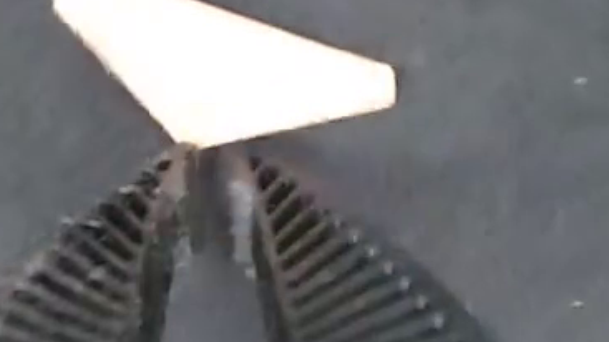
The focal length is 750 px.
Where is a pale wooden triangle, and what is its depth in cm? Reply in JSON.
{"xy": [219, 73], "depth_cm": 11.9}
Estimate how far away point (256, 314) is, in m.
0.150
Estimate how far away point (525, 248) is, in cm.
14.9
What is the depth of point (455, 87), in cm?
13.1
